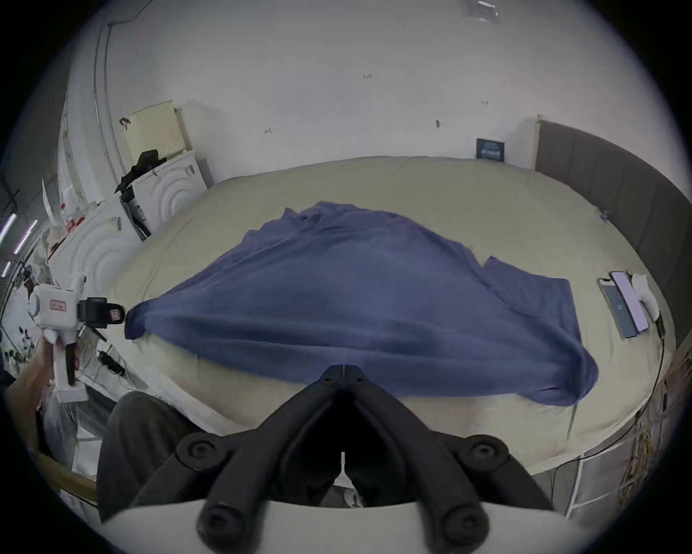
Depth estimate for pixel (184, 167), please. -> 962 mm
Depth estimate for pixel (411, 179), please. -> 574 mm
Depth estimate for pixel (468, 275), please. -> 260 mm
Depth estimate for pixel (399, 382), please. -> 172 mm
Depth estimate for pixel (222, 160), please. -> 1152 mm
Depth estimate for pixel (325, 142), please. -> 990 mm
